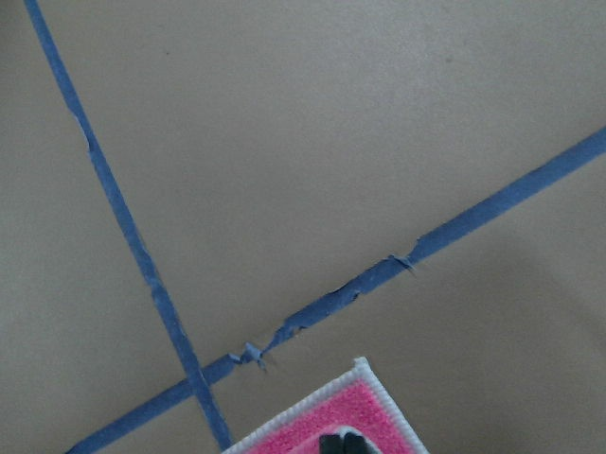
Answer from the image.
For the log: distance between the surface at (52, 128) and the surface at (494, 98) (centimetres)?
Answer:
28.2 centimetres
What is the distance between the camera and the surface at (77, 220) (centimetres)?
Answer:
28.3 centimetres
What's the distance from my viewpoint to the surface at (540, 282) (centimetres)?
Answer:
20.1 centimetres
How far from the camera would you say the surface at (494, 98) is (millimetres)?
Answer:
219 millimetres
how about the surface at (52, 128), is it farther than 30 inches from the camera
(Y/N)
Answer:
N
